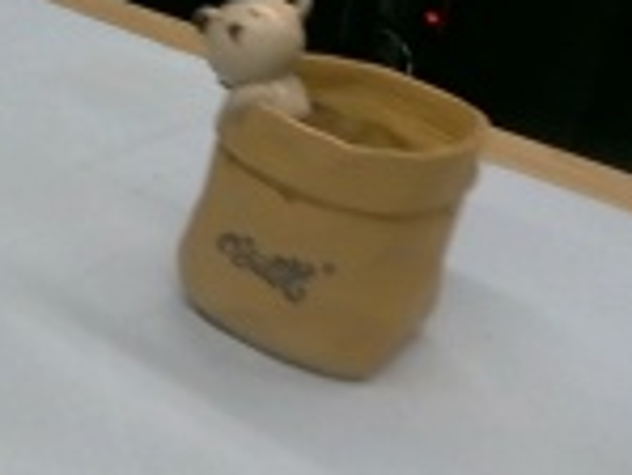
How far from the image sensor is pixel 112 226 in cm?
34.2

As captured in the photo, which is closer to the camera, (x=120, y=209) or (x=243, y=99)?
(x=243, y=99)

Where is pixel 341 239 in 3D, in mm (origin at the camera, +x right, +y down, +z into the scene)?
(7, 1, 259)

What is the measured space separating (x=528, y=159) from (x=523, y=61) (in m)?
1.423

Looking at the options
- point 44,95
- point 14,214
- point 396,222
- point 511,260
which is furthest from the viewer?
point 44,95

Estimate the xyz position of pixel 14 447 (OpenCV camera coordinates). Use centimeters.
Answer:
(-7.8, 5.5, 23.2)

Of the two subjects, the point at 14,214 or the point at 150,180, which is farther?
the point at 150,180

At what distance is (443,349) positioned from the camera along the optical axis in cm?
30.7

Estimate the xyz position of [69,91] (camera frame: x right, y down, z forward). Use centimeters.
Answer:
(-12.2, -7.2, 45.1)

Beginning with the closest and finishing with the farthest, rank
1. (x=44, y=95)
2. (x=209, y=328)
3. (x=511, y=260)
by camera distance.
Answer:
(x=209, y=328) → (x=511, y=260) → (x=44, y=95)

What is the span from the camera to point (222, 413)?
25.9cm

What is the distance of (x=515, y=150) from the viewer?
1.692 feet

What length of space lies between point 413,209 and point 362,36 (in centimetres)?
174.5

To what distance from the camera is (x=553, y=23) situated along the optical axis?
1.804 m

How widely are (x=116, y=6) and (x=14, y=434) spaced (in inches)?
18.21

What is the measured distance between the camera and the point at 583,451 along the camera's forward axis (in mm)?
272

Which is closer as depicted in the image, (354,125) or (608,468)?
(608,468)

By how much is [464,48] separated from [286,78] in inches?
71.65

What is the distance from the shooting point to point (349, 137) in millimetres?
307

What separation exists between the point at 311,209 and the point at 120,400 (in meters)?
0.076

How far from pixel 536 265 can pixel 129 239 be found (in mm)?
158

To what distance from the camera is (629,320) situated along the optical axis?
34.3cm

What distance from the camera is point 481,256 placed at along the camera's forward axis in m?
0.369
